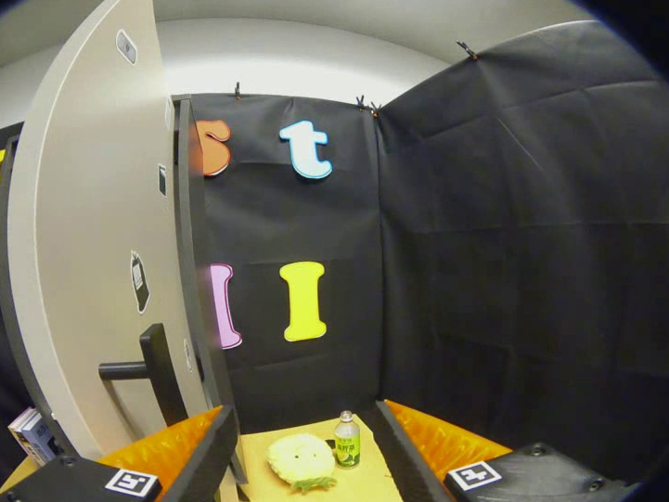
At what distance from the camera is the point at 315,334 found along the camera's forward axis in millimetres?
1014

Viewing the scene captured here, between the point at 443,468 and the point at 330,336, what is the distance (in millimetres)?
1001

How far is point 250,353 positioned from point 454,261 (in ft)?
2.402

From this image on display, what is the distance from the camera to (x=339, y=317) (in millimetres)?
1057

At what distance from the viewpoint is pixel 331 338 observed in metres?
1.040

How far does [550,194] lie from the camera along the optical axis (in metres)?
0.607

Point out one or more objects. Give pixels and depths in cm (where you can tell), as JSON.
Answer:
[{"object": "tall pale cabinet door", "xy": [90, 240]}, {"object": "small printed box", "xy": [32, 435]}, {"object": "small green bottle", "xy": [347, 440], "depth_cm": 55.3}, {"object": "fluffy yellow shoe", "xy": [302, 460], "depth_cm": 50.9}]

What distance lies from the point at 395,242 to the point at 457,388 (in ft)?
2.092

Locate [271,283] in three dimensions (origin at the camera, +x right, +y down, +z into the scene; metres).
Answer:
(-0.202, 0.118, 0.958)

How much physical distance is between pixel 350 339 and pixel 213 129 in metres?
0.975

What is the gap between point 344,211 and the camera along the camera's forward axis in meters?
1.092

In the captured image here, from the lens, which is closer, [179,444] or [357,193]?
[179,444]

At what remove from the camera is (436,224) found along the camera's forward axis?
96.2 cm

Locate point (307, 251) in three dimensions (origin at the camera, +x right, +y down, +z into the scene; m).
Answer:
(-0.090, -0.001, 1.022)

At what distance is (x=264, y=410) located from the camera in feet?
2.949

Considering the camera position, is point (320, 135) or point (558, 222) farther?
point (320, 135)

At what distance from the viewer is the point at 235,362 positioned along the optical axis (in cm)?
87.3

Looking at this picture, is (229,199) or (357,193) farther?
(357,193)
